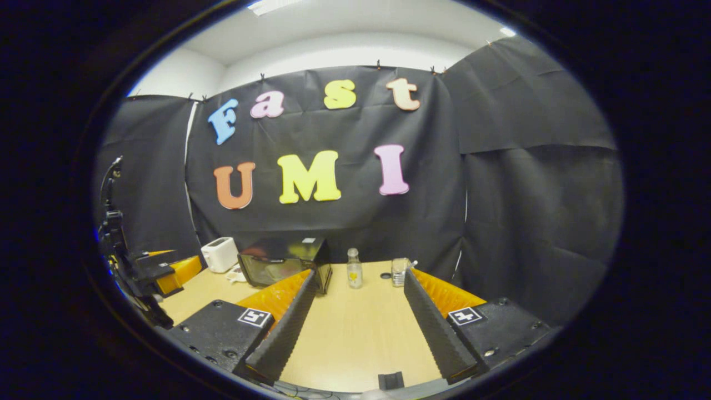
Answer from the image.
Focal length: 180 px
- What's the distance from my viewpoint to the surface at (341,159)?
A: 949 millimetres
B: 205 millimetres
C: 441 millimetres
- A: 949 millimetres
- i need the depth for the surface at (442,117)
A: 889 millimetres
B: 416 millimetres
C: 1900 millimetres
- A: 889 millimetres
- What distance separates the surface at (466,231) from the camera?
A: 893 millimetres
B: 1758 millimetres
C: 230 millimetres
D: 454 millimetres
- A: 893 millimetres
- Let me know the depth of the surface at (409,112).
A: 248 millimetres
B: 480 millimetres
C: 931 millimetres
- C: 931 millimetres
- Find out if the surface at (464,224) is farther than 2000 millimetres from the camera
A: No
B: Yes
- A: No
